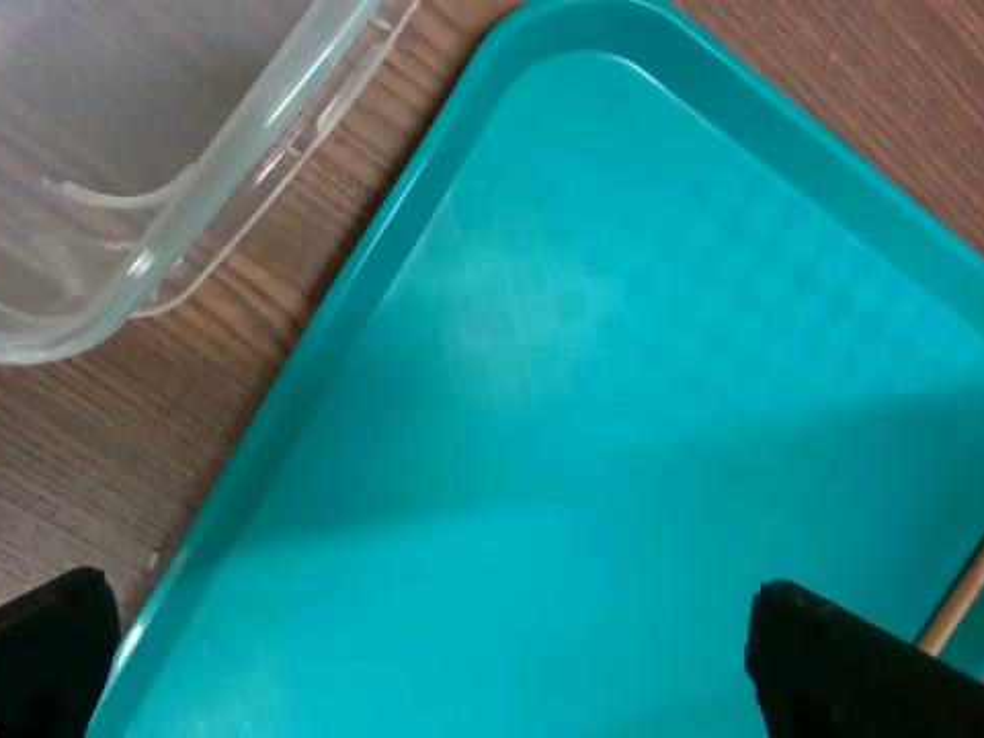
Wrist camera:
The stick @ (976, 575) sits 28.8 cm from the gripper's fingertips.
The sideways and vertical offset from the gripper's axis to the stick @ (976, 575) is 22.3 cm right and 12.2 cm down.
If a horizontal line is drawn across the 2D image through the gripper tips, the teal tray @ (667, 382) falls above it.
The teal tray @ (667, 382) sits 16.7 cm from the gripper's fingertips.
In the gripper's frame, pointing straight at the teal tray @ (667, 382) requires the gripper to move down.
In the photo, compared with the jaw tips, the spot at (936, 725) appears lower.
